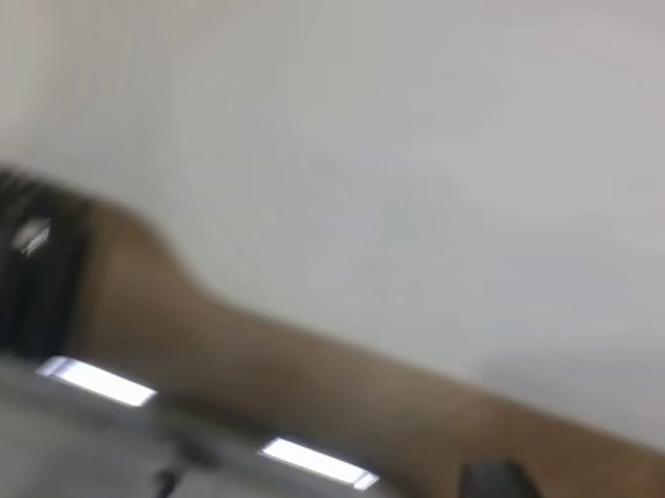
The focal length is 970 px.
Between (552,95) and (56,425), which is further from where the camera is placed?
(56,425)

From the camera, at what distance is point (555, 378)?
1.316 feet

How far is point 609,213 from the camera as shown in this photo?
0.403 meters

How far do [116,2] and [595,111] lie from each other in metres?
0.213

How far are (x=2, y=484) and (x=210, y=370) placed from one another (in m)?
0.603

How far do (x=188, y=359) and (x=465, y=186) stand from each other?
3.028ft

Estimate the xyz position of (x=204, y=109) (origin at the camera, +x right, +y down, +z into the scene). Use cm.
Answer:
(-5.7, -6.2, 43.0)

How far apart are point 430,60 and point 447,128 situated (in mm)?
30

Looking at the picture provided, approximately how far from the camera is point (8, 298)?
1.313 m

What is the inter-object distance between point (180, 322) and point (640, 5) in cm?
96.3

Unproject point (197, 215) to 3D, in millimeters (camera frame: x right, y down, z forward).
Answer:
(-59, -15, 427)

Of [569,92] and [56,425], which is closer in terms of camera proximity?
[569,92]

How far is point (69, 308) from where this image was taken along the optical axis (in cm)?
131.2

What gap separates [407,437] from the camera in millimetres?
1232

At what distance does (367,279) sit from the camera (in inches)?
16.32

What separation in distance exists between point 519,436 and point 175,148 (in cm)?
88.6

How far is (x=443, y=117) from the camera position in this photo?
16.34 inches

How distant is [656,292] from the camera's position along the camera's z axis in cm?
39.8

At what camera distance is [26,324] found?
1309 millimetres

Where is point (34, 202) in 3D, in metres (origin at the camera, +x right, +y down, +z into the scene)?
(-0.408, -0.064, 1.317)

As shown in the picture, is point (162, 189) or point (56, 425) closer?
point (162, 189)
